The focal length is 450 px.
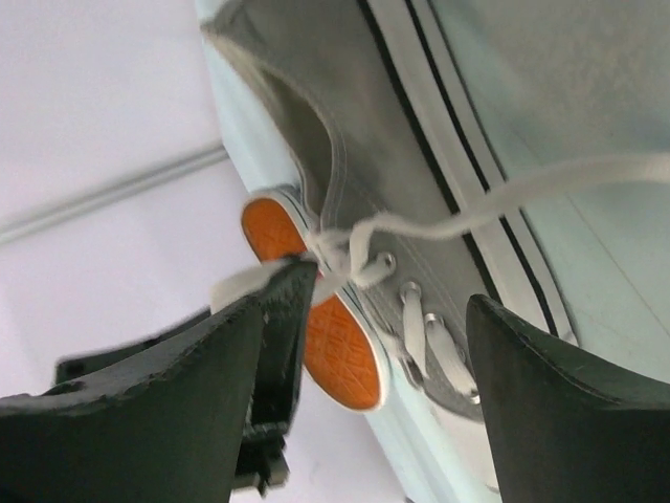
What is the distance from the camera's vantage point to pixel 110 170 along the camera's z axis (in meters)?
0.781

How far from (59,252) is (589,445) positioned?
0.912 m

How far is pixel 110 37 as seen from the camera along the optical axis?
1.816ft

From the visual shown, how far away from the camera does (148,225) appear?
84.8 centimetres

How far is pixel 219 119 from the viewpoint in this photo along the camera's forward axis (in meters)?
0.781

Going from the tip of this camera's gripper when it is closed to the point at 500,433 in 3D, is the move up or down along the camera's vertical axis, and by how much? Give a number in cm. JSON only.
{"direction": "down", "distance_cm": 2.7}

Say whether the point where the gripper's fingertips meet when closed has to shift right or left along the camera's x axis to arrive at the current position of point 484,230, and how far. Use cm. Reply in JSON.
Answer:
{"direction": "right", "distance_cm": 4.7}

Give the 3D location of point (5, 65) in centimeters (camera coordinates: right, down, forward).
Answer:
(-36.7, -20.8, 52.4)

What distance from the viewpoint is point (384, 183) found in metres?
0.185

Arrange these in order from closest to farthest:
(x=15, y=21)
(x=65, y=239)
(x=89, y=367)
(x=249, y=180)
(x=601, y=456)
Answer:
1. (x=601, y=456)
2. (x=89, y=367)
3. (x=15, y=21)
4. (x=249, y=180)
5. (x=65, y=239)

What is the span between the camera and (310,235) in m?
0.192

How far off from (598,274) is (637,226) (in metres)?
0.026

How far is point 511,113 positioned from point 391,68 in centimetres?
4.8

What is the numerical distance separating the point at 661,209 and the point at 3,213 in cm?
88.9

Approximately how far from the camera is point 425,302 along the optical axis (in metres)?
0.185

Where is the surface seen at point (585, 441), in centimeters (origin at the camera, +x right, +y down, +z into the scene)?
(3.8, 2.9, 6.6)

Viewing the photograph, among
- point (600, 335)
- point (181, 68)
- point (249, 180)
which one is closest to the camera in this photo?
point (600, 335)

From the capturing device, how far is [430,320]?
18.6 cm

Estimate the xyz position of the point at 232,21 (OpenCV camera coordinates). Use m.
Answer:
(-0.041, -0.094, 0.185)

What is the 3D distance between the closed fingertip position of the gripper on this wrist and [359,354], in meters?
0.299

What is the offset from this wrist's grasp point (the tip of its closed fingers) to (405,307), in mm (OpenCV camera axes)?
(21, 5, 40)

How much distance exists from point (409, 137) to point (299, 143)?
5.4 cm

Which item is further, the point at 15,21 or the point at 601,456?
the point at 15,21

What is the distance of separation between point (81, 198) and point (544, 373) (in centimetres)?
88.3

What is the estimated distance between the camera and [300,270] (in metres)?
0.203

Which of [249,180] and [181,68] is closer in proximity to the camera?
[181,68]

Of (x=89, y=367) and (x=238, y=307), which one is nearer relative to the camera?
(x=238, y=307)
